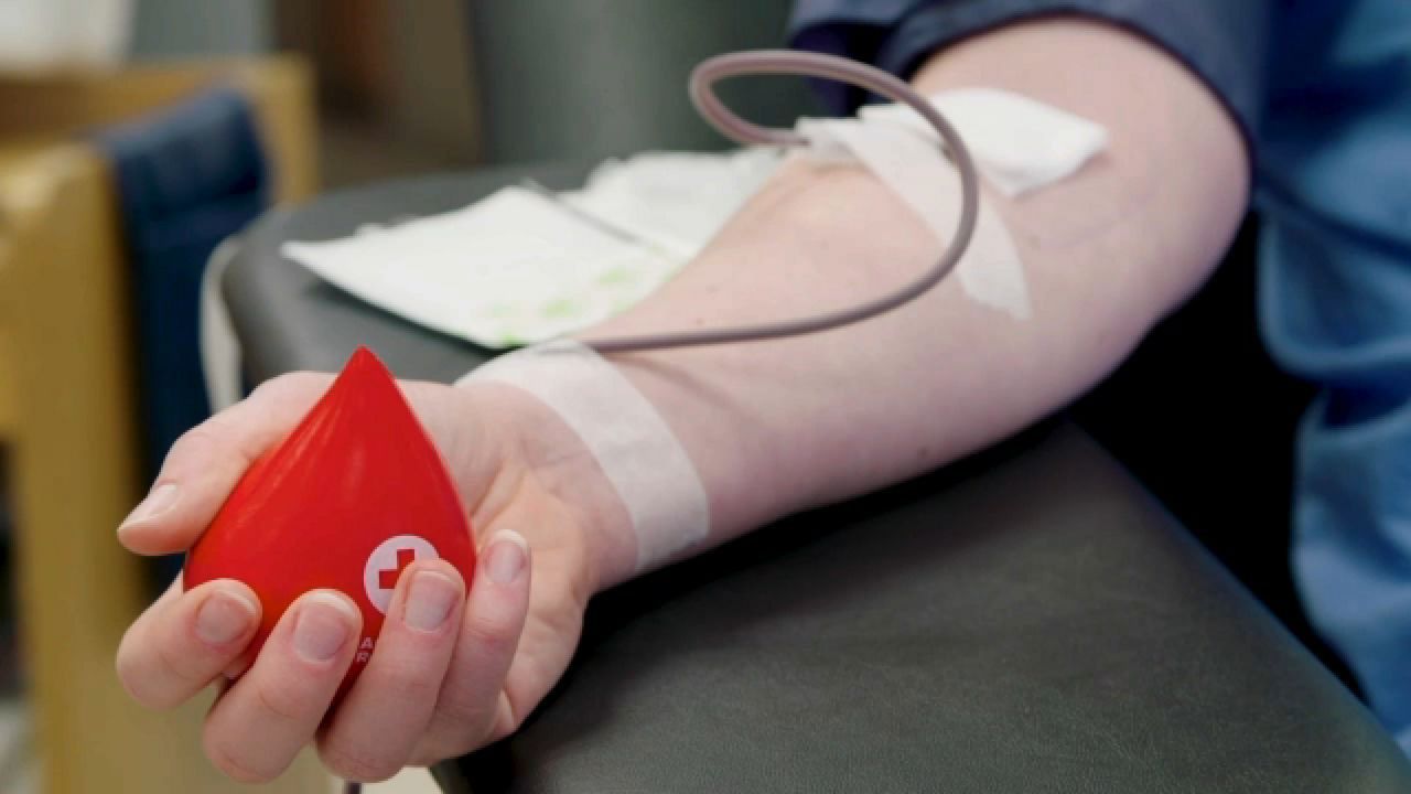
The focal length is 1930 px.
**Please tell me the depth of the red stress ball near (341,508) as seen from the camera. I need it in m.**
0.455 m

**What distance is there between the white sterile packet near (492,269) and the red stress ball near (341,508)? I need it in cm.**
21.5 cm

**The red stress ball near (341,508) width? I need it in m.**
0.067 m

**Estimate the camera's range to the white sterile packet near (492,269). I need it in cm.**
65.7 cm

